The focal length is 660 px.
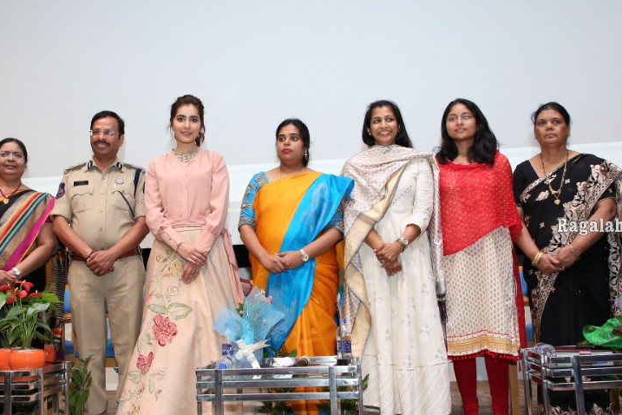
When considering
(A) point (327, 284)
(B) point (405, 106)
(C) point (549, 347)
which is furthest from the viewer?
(B) point (405, 106)

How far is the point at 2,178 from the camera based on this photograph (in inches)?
117

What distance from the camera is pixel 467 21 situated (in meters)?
3.88

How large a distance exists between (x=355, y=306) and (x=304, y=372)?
69cm

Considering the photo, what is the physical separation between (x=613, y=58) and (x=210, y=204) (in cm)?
244

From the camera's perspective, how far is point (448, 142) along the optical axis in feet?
9.82

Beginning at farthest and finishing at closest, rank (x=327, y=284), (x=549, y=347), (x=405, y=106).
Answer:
(x=405, y=106), (x=327, y=284), (x=549, y=347)

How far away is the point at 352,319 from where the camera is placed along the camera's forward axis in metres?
2.77

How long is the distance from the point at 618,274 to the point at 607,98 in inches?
52.6

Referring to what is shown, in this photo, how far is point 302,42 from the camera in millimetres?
3906

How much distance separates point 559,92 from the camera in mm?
3775

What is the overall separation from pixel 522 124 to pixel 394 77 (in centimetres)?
76

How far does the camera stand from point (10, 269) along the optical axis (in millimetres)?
2819

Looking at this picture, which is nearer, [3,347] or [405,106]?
[3,347]

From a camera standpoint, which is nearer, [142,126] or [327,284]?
[327,284]

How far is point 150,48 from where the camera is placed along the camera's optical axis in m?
3.98

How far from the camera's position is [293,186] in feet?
9.23

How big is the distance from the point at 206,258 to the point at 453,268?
1032 millimetres

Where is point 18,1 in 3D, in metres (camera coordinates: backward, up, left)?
(-4.10, 1.32, 1.87)

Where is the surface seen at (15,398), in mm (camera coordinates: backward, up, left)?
(-2246, -665, 1028)

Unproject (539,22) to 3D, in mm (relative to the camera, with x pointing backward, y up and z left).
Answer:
(-3844, 1045, -1279)

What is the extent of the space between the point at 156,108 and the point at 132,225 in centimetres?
121
